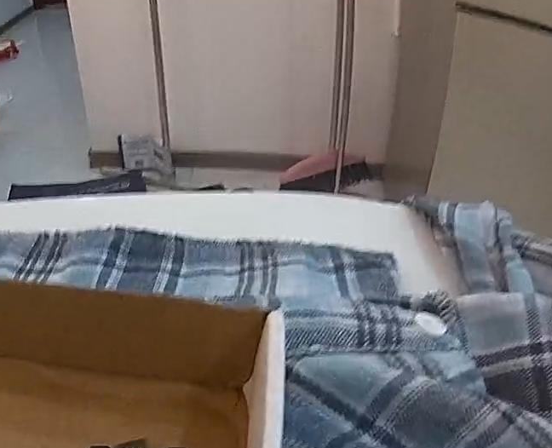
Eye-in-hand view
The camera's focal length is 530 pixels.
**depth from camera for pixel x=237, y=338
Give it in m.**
0.152 m

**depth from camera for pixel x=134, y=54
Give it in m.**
1.470 m

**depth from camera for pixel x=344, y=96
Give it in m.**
1.318 m

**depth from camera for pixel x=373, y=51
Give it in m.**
1.455 m

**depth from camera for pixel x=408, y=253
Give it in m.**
0.251 m

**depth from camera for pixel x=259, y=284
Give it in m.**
0.210 m

